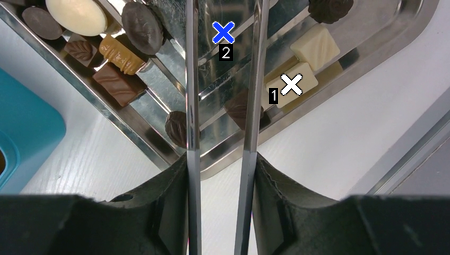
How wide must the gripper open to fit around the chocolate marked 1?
about 0.023 meters

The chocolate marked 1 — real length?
about 0.036 meters

